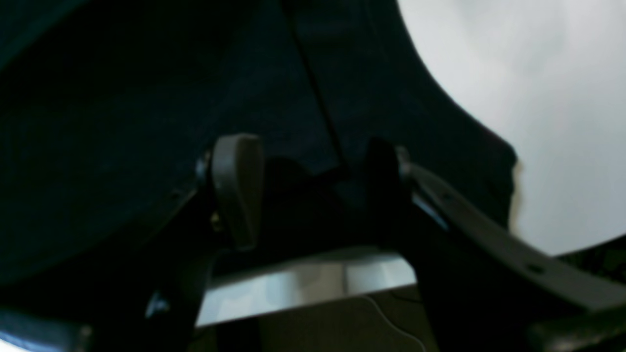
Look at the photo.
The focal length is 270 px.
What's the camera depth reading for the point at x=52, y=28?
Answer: 5.3 inches
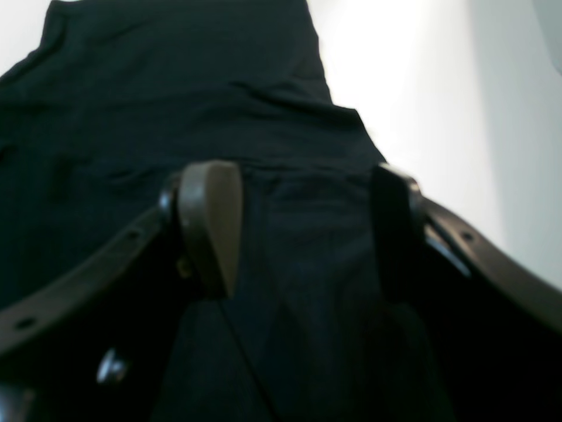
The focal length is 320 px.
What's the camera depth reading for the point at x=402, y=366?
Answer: 6.4 inches
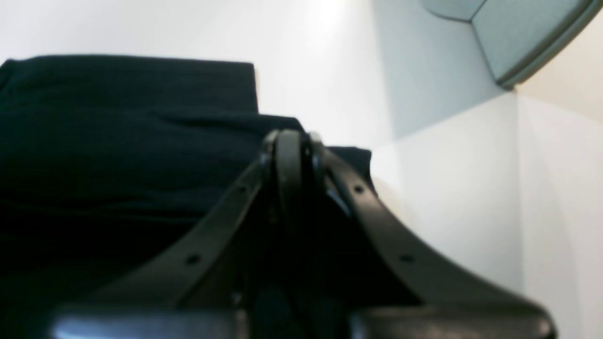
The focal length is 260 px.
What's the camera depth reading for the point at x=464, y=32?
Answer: 12.1 inches
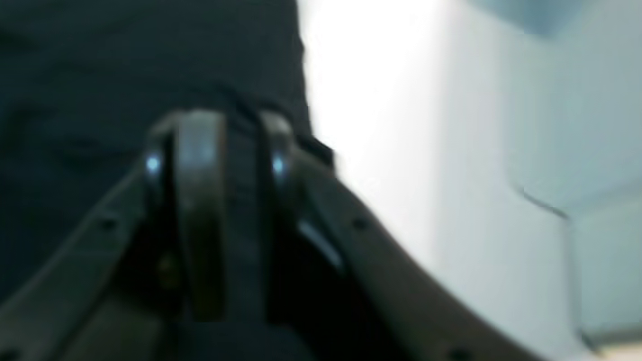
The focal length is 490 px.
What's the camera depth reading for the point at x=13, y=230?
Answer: 7.9 inches
